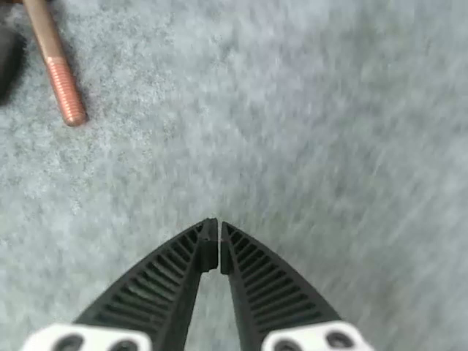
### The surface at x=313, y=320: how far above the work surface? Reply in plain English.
The surface at x=313, y=320 is 6 cm above the work surface.

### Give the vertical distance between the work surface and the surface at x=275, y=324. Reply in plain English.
The surface at x=275, y=324 is 6 cm above the work surface.

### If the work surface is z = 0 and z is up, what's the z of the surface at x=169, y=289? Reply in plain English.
The surface at x=169, y=289 is 5 cm above the work surface.

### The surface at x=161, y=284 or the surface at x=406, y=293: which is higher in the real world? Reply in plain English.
The one that's higher is the surface at x=161, y=284.

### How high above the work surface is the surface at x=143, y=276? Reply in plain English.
Measured up from the work surface, the surface at x=143, y=276 is at 5 cm.

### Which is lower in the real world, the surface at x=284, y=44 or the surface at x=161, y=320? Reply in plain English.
Of the surface at x=284, y=44 and the surface at x=161, y=320, the surface at x=284, y=44 is lower.

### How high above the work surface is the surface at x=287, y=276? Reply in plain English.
Measured up from the work surface, the surface at x=287, y=276 is at 5 cm.

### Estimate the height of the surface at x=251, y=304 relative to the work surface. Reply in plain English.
Measured up from the work surface, the surface at x=251, y=304 is at 5 cm.

